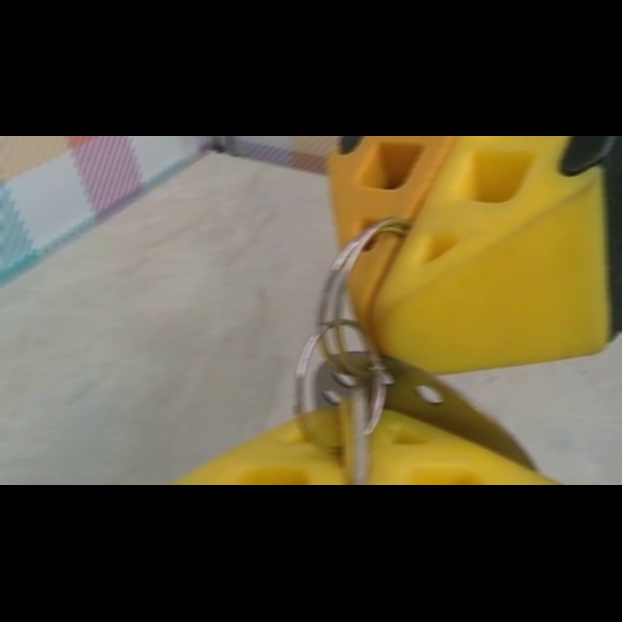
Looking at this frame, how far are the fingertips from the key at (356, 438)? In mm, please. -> I'd put it at 22 mm.
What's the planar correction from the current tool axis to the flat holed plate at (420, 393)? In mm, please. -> Move 10 mm right and 15 mm up.
